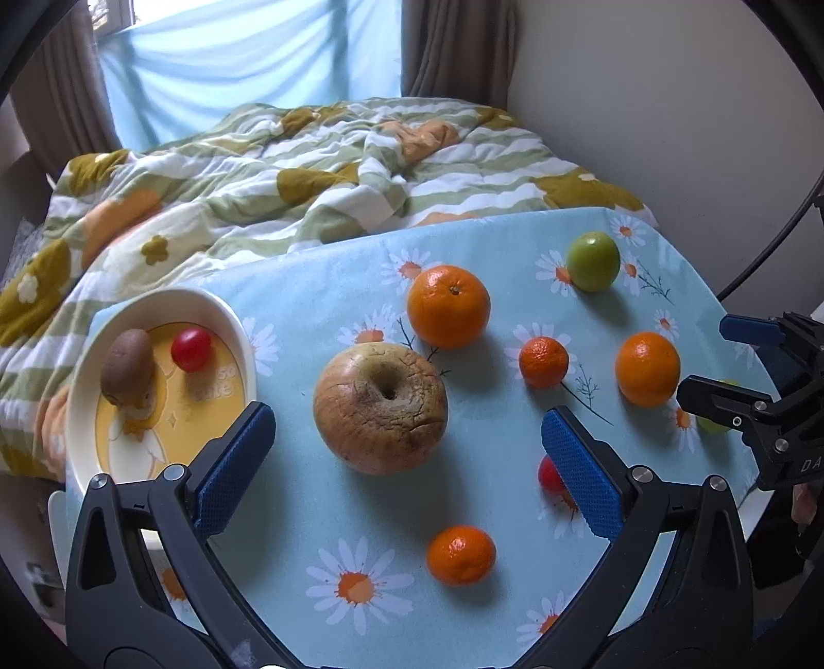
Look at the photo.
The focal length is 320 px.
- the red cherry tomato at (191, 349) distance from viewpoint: 19 centimeters
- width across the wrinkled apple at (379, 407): 7 centimeters
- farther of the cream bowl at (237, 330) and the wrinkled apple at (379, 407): the cream bowl
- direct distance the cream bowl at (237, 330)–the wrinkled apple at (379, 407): 11 centimeters
